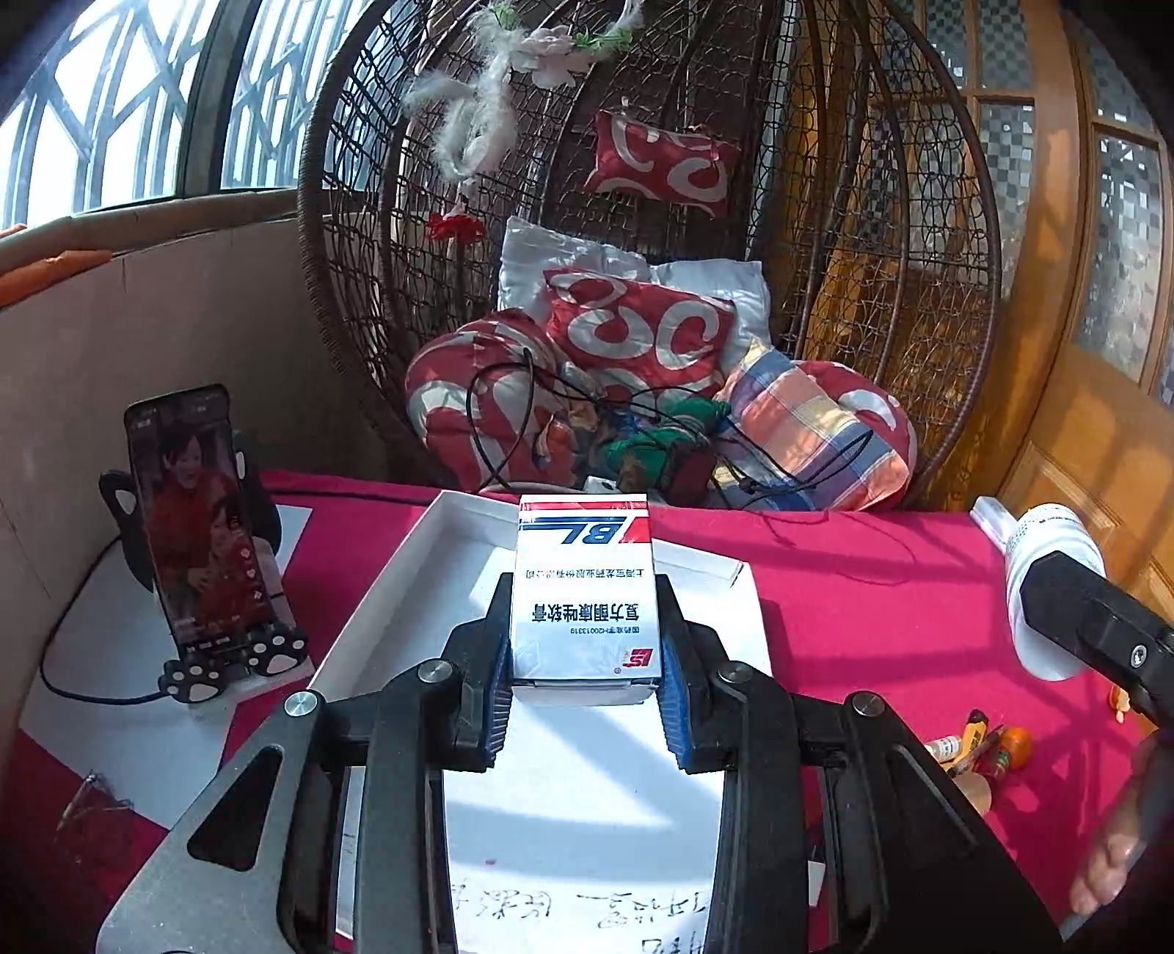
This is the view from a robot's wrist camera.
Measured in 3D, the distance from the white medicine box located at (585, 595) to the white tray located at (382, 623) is 224 mm.
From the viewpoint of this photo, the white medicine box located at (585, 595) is 96 mm away.
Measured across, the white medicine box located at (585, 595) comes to 32 mm.
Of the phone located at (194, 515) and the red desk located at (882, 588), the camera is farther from the red desk.
